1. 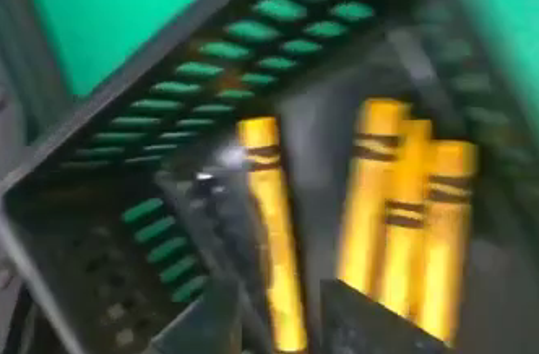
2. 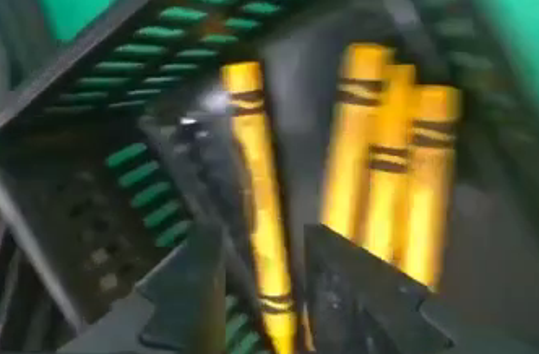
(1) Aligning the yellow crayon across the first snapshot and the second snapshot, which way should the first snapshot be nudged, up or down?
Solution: up
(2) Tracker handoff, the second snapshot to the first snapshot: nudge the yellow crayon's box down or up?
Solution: down
